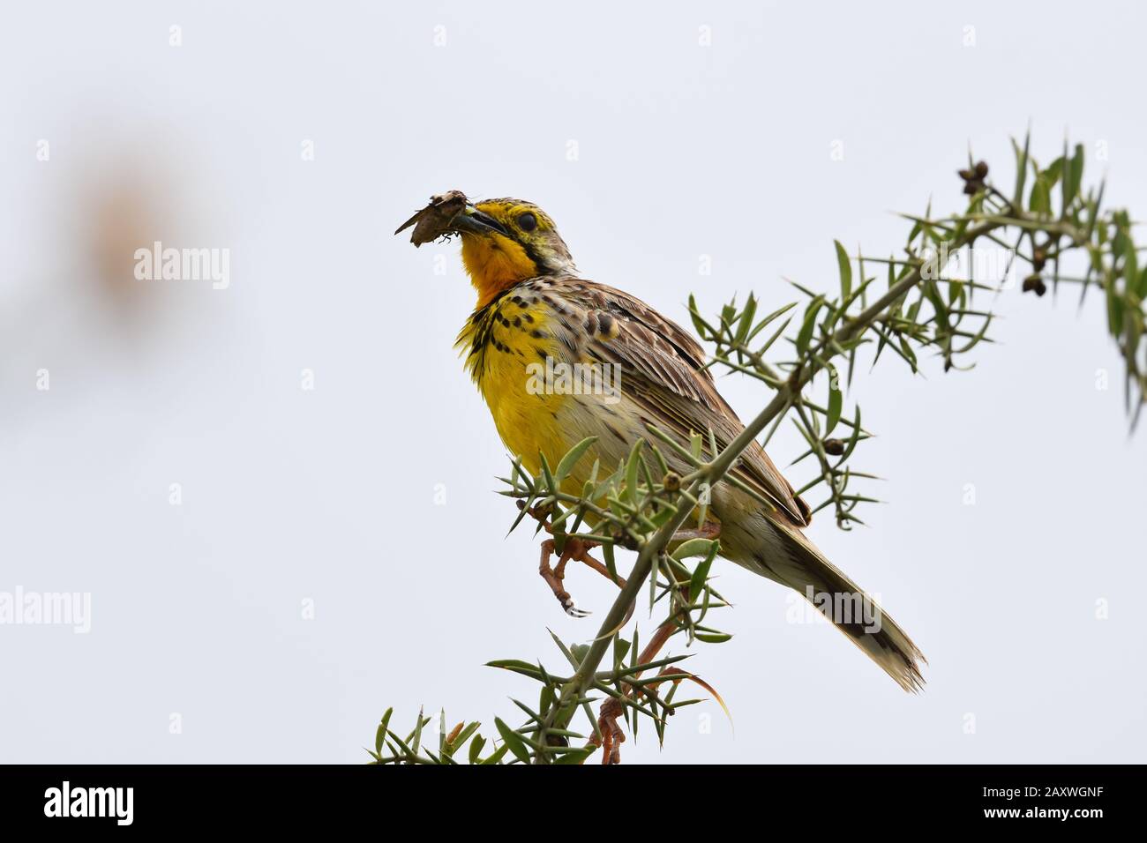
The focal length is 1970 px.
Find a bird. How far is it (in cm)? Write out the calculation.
Position in the image: (648, 392)
Edge pixels: (423, 209), (918, 682)
Span in the image = sqrt((918 - 423)^2 + (682 - 209)^2) = 685 px
True span: about 19.0 cm
Distance from the camera = focal length * true span / span in the image = 1970 * 19.0 / 685 = 54.6 cm
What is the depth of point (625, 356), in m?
0.553
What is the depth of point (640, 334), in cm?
56.4
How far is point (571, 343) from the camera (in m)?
0.548
